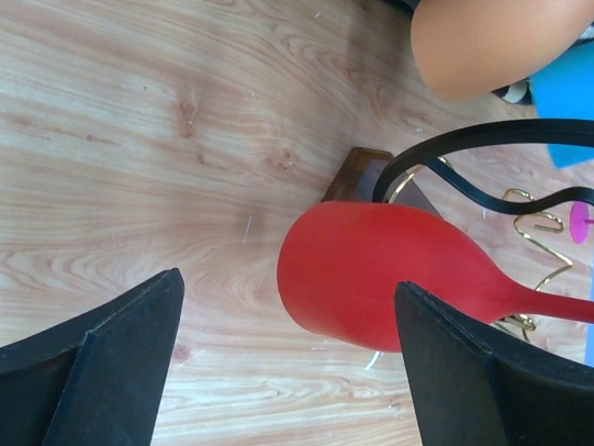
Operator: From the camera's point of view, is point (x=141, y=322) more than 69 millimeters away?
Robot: yes
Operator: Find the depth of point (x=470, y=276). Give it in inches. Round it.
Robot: It's roughly 7 inches from the lens.
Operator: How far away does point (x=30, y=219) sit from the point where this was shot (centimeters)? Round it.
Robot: Approximately 25 centimeters.
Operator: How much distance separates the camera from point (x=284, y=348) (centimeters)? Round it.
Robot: 36 centimeters, roughly.
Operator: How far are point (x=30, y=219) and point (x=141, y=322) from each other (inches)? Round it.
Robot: Roughly 7 inches in a straight line.
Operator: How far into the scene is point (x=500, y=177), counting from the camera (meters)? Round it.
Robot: Maybe 0.57 meters.
